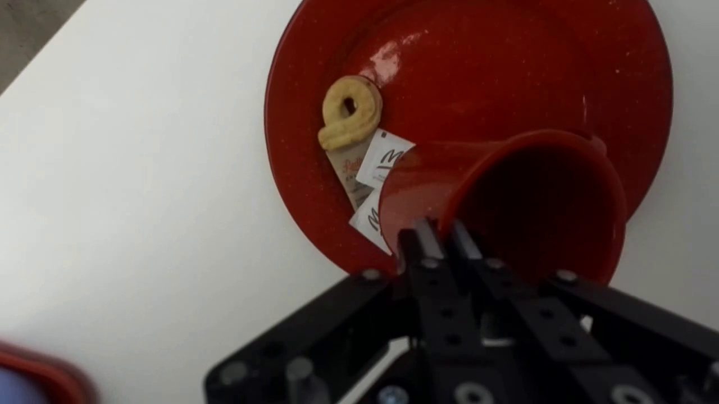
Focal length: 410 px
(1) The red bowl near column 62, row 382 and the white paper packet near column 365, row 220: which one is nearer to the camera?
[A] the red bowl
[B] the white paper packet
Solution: B
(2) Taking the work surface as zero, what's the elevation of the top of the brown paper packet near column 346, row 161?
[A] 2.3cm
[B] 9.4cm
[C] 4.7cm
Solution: A
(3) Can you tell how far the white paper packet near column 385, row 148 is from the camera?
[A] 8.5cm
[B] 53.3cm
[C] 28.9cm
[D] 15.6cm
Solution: C
